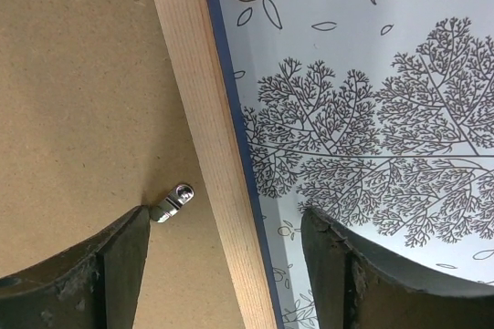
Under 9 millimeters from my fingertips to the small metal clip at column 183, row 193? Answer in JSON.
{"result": false}
